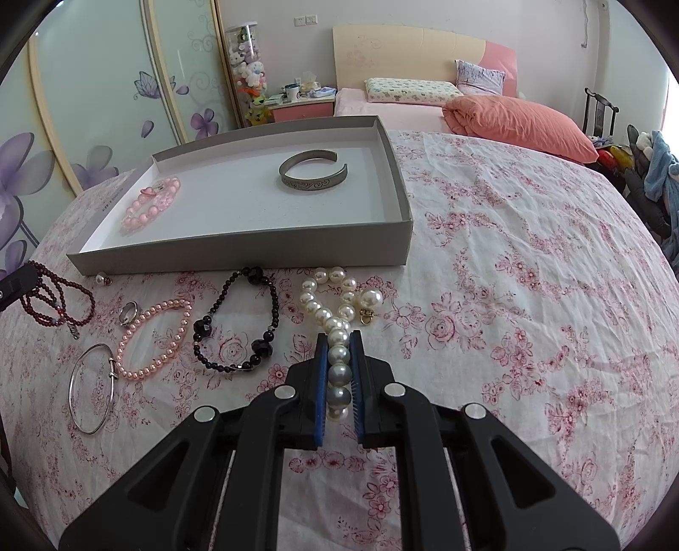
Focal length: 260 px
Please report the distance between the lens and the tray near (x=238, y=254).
around 152mm

